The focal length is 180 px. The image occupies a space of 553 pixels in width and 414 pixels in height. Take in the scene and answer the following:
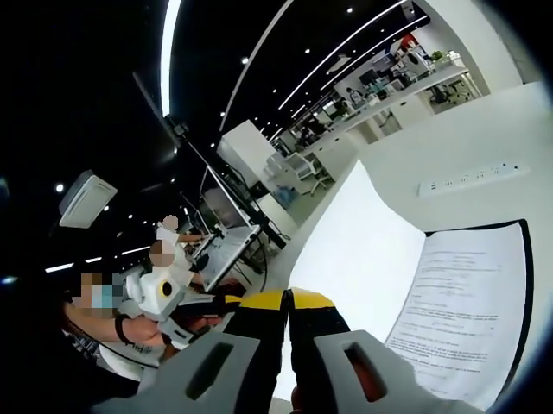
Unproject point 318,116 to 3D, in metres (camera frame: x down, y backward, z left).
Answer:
(-2.829, -4.904, -1.045)

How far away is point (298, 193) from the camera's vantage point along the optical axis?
4.136 metres

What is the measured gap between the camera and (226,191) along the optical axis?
53.0 cm

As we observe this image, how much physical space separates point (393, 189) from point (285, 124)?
228.44 inches

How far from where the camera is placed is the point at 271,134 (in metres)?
5.490

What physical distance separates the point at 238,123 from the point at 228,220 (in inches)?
186.49

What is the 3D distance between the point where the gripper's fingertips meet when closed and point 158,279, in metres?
0.211

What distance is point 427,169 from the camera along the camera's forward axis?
0.368m

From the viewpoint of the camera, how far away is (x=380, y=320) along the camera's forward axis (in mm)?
163

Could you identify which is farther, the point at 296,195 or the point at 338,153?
the point at 296,195

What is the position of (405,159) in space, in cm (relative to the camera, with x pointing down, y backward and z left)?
(-17.1, -49.6, -41.0)

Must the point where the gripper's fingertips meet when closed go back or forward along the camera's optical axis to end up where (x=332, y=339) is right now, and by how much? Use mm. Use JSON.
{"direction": "back", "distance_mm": 72}

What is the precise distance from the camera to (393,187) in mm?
440

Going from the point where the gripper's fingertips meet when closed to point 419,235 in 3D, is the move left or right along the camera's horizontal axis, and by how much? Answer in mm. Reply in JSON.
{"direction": "right", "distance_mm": 210}

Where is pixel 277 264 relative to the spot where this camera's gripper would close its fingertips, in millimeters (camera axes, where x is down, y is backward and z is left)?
(113, -451, 23)

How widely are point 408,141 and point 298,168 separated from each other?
2.868 m

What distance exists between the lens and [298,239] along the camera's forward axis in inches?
24.62

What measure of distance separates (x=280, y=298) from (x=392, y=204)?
0.404m

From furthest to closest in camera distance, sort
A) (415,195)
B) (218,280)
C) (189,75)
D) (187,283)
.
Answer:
(189,75), (187,283), (218,280), (415,195)

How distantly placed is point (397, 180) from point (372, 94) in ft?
17.861

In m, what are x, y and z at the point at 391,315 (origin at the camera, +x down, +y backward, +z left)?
(0.131, -0.170, -0.135)

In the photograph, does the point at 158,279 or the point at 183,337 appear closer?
the point at 183,337

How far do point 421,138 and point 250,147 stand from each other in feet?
14.528

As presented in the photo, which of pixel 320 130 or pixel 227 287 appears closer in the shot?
pixel 227 287

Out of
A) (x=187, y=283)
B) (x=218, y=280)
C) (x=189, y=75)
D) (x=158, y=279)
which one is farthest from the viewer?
(x=189, y=75)

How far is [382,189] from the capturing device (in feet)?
1.570

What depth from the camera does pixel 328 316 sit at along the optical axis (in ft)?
0.244
